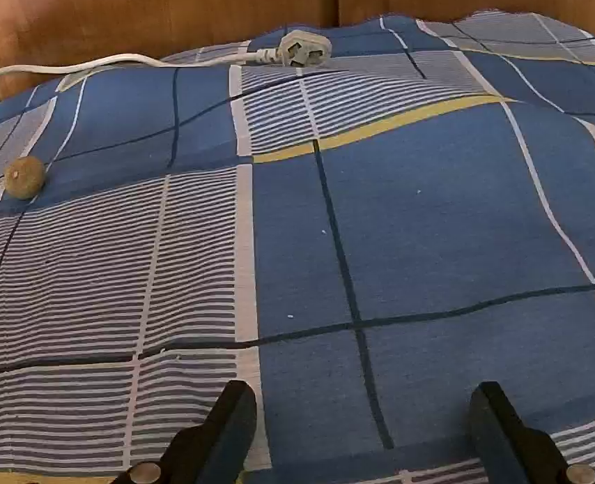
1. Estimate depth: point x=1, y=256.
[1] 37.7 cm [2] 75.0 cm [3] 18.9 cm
[3]
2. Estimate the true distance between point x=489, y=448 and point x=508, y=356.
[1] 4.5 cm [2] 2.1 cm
[1]
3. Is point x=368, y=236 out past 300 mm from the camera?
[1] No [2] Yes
[1]
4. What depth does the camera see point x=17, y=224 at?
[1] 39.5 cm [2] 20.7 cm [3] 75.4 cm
[2]
